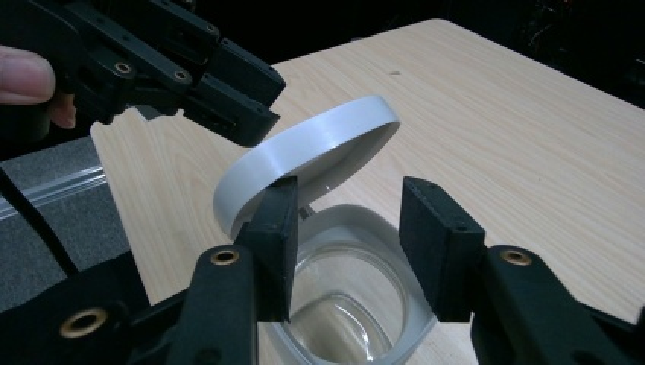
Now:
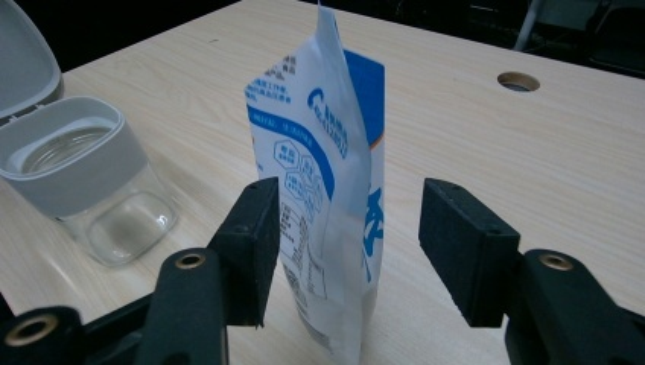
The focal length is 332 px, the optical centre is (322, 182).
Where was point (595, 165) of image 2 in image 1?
out of view
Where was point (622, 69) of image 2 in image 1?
out of view
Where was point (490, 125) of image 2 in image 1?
out of view
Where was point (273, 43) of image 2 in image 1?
[467, 94]
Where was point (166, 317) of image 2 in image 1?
on the gripper
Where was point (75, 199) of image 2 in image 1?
out of view
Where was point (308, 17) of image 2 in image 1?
[503, 66]
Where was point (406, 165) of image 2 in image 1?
out of view
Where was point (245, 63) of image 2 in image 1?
[439, 116]
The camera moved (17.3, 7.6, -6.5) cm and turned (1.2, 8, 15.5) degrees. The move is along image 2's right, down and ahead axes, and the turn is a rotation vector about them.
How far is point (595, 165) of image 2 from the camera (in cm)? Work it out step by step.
Same point in image 1: out of view, so can't triangulate
Depth by eye ≈ 30.8 cm
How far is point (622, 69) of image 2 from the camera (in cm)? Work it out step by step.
Same point in image 1: out of view, so can't triangulate
Depth by eye ≈ 82.8 cm
